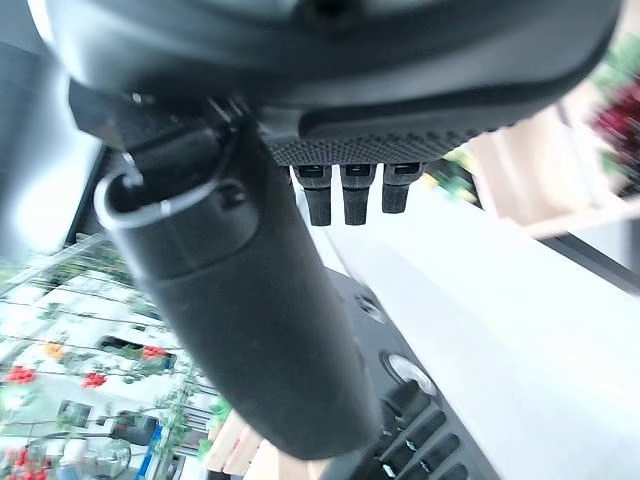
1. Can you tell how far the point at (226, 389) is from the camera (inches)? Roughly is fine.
3 in
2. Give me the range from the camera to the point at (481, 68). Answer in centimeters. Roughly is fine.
5 cm
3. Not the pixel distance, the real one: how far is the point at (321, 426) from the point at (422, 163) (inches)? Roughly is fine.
4 in
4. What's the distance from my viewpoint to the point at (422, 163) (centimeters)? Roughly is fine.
11 cm
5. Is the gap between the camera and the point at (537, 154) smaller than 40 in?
yes
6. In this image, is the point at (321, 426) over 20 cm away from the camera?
no
